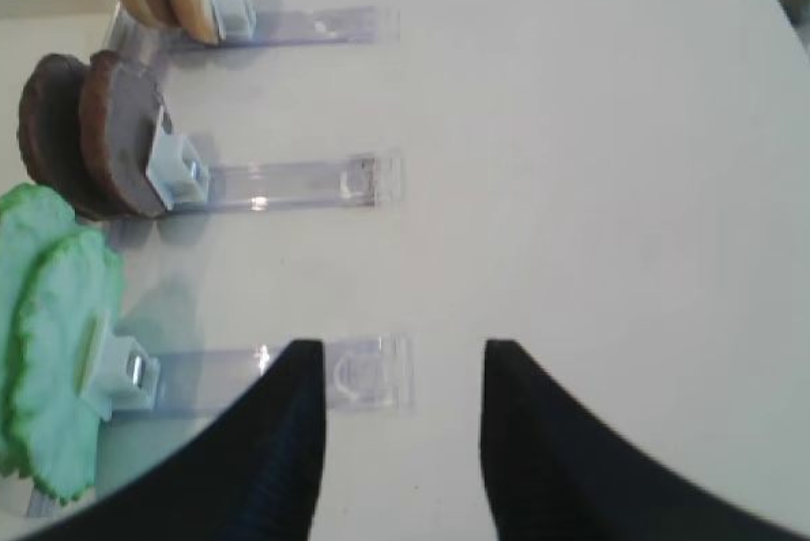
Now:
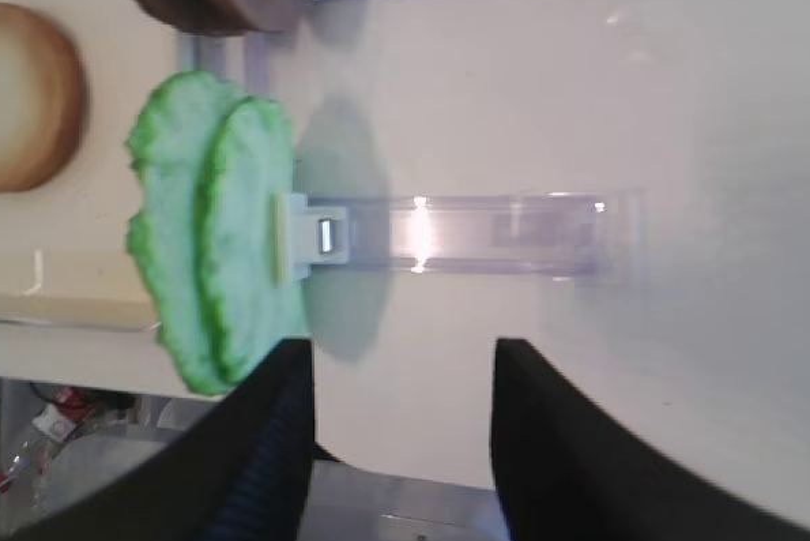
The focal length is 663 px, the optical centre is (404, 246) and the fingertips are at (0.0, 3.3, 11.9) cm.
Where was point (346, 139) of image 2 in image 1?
[171, 311]
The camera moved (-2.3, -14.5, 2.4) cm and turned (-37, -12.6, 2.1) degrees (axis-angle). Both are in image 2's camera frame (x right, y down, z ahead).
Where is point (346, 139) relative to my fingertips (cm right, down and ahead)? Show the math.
In image 1: (171, 311)
Lens distortion: small
With the camera's turn undone = (171, 311) rotated by (37, 12.6, -2.1) degrees = (301, -143)
Parallax in y = -143 - 139 = -282 px
Pixels from centre = -143 - 246 = -389 px
Depth = (focal length · move down - pixels from centre · move ahead) / parallax = (663 · (-14.5) - (-389) · 2.4) / (-282) = (-9613.5 - (-933.6)) / (-282) = -8679.9 / (-282) = 30.8 cm
Right of the camera = (x - centre x) · depth / focal length = (346 - 404) · 30.8 / 663 = -2.7 cm
Down from the camera = (y - centre y) · depth / focal length = (139 - 246) · 30.8 / 663 = -5.0 cm
Offset = (right, down, depth) - fingertips = (-2.7, -5.0, 30.8) - (0.0, 3.3, 11.9) = (-2.7, -8.3, 18.9) cm
Between the fingers? no
